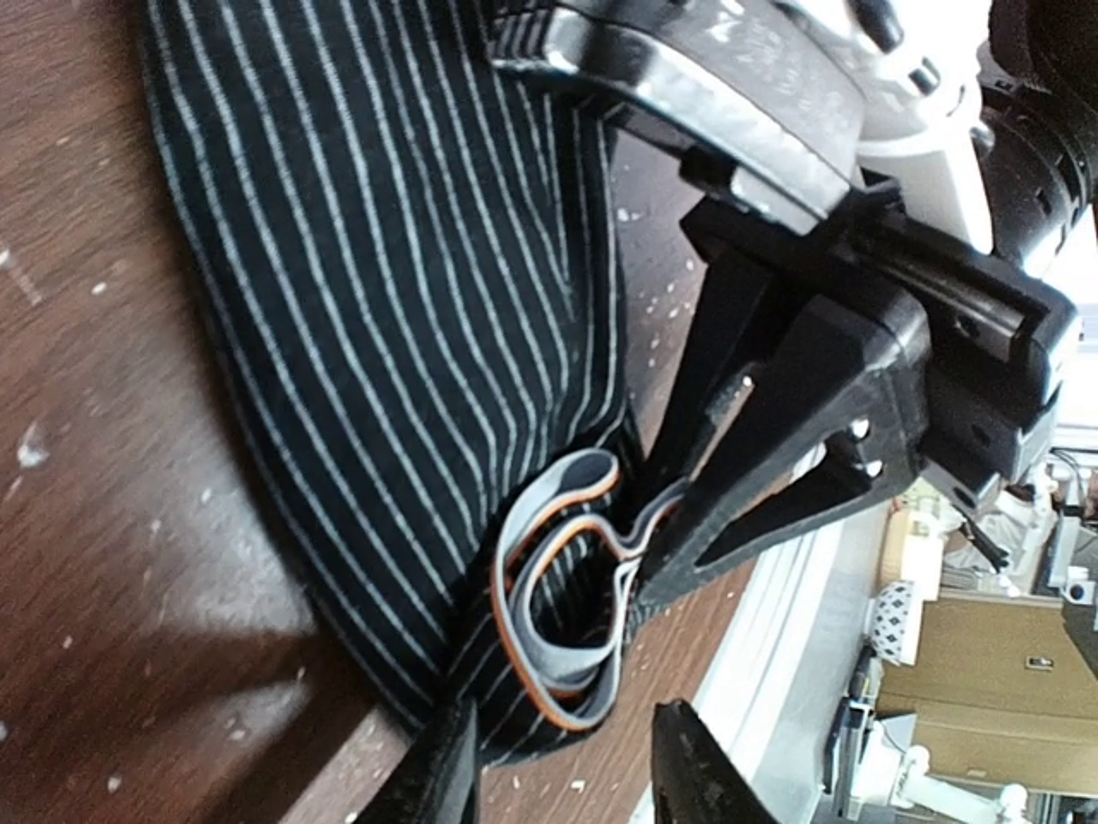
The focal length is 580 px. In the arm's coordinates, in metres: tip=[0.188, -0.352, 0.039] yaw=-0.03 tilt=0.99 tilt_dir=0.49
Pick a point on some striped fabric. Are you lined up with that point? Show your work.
Striped fabric: at (395, 213)
Going straight down, the gripper lands at: (553, 717)
Offset right in the image ≈ -0.022 m
Offset up in the image ≈ 0.088 m
Image right, in the arm's axes = (cos(yaw), sin(yaw)) = (cos(-0.03), sin(-0.03)) = (1.000, -0.030)
Image up, in the arm's axes = (-sin(yaw), cos(yaw)) = (0.030, 1.000)
Move = offset right · image right + offset up · image up = -0.022 · (1.000, -0.030) + 0.088 · (0.030, 1.000) = (-0.019, 0.089) m
New position = tip + move = (0.188, -0.352) + (-0.019, 0.089) = (0.169, -0.263) m
Distance to move = √((-0.019)² + 0.089²) = 0.091 m
Lined up (within 0.02 m)? 0.091 ≥ 0.02, so no
